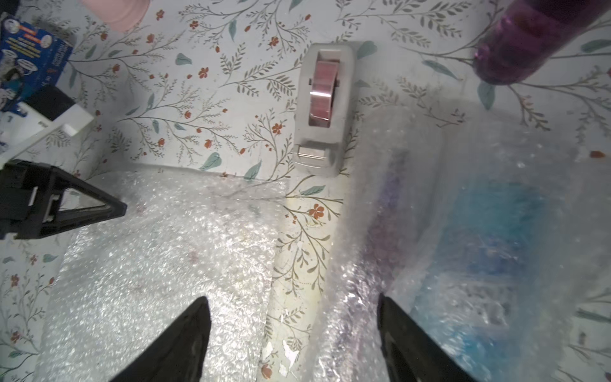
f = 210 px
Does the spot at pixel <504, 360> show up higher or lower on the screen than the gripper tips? The spot at pixel <504, 360> is lower in the image.
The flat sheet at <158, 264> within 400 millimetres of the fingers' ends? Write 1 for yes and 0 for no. 1
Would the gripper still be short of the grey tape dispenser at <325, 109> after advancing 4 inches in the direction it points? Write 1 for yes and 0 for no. 1
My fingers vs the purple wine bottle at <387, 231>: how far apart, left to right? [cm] Roughly 6.6 centimetres right for the purple wine bottle at <387, 231>.
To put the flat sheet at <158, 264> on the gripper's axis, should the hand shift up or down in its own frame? In the end effector's frame, the vertical direction toward the flat sheet at <158, 264> is down.
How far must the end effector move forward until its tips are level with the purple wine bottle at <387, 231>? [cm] The purple wine bottle at <387, 231> is 6.5 centimetres ahead.
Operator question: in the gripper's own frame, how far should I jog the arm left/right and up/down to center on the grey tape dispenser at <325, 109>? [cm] Aligning the claw with the grey tape dispenser at <325, 109> in the tool frame takes 2.6 centimetres right and 5.9 centimetres up.
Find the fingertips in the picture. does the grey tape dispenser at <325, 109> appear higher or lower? In the picture, the grey tape dispenser at <325, 109> appears higher than the fingertips.
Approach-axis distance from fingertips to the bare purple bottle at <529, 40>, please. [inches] 5.5 inches in the pointing direction.
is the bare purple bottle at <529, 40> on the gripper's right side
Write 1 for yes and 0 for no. 1
